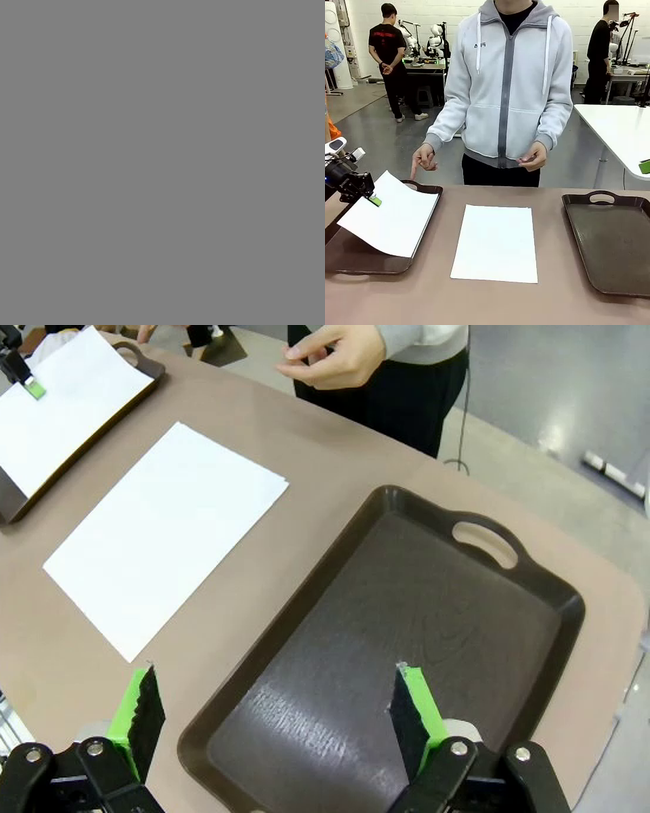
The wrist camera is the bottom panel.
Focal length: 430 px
[INFO] the sheet at column 168, row 531 width across (mm): 298
[INFO] camera range to the sheet at column 168, row 531 (mm): 537
